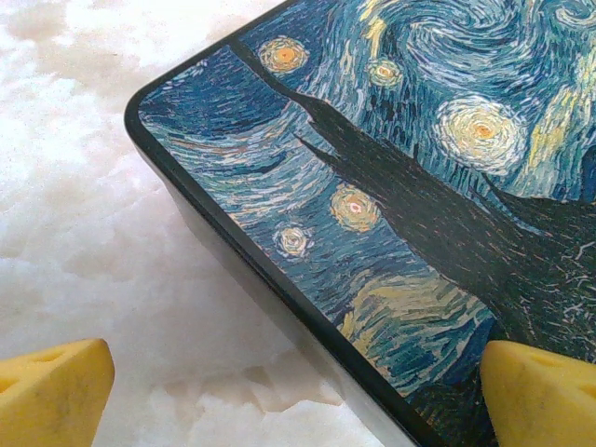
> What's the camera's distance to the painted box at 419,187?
Its depth is about 11.2 cm.
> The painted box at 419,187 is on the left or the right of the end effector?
My answer: right.
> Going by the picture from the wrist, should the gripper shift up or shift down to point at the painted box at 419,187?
Up, as the camera sees it.
